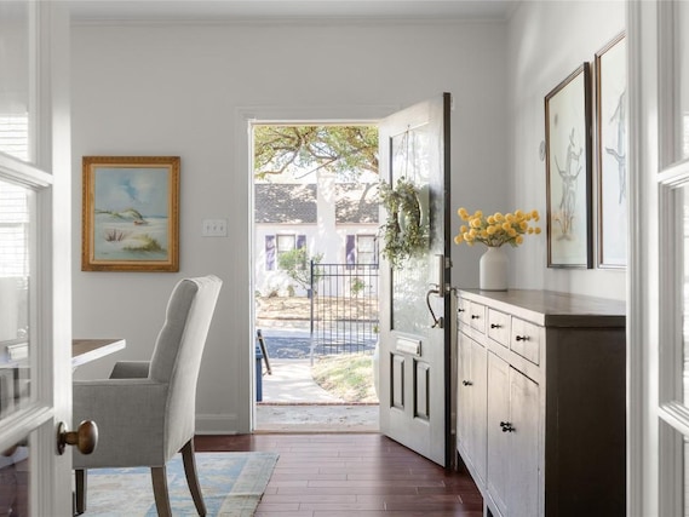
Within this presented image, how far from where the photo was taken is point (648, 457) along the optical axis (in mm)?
1039

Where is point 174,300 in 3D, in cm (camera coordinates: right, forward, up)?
(-65, 265, -16)

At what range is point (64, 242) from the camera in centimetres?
109

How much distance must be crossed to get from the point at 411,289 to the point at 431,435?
84 centimetres

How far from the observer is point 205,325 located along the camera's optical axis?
2.96 metres

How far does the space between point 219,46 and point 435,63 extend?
55.4 inches

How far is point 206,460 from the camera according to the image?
12.7ft

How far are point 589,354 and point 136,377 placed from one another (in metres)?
2.23

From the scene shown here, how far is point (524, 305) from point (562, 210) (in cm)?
118

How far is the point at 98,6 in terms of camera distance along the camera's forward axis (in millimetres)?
4297

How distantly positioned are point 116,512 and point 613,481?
7.22 feet

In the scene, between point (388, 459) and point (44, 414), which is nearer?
point (44, 414)

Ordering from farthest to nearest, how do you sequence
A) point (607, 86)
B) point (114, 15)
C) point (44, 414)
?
point (114, 15), point (607, 86), point (44, 414)

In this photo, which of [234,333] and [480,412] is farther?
[234,333]

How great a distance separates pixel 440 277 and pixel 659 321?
8.59ft

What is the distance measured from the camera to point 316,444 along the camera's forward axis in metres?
4.20

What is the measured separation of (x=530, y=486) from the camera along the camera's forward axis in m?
1.98

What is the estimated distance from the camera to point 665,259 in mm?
978

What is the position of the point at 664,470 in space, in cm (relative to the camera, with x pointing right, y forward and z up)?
(46, 98, -30)

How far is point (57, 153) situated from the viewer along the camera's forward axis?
1027mm

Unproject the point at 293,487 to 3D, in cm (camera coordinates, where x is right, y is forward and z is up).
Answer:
(-25, 344, -114)

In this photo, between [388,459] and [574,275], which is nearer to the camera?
[574,275]

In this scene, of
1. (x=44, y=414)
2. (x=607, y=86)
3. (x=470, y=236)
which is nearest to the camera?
(x=44, y=414)
